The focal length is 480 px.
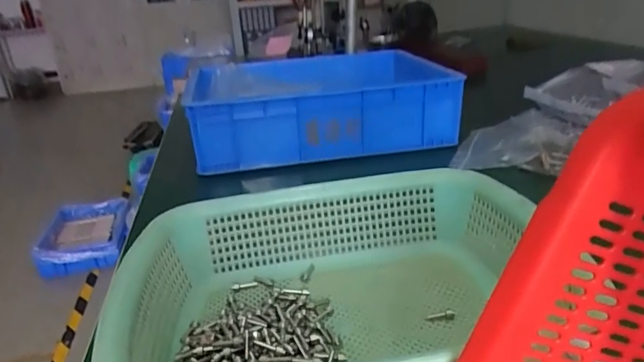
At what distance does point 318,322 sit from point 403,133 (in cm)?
40.0

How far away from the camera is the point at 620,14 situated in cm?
121.1

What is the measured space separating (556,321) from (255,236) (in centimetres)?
27.6

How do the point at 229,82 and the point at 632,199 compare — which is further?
the point at 229,82

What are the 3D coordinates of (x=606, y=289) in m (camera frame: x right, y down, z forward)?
(0.117, 0.045, 0.196)

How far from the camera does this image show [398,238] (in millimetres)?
449

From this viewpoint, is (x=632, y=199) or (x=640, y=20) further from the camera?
(x=640, y=20)

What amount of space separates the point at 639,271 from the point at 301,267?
11.23 inches

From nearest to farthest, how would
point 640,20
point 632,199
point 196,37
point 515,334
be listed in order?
point 632,199 → point 515,334 → point 640,20 → point 196,37

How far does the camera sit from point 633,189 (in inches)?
7.13

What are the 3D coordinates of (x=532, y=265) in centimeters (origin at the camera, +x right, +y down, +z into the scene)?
(8.7, 3.5, 19.6)

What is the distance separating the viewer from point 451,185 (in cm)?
42.3

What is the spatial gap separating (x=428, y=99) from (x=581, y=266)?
499 mm

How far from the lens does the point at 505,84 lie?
1127mm

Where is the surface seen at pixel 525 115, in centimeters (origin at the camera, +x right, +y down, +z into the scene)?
(28.5, -9.2, 66.4)

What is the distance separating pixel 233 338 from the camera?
328 millimetres

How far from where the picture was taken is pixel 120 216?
166.1 cm

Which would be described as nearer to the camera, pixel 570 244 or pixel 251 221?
pixel 570 244

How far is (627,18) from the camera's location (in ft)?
4.02

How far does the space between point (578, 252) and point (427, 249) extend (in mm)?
262

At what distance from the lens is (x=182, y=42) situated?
2.48 meters

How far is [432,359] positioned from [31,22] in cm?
286.2

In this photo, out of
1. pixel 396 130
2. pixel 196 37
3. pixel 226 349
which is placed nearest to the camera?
pixel 226 349
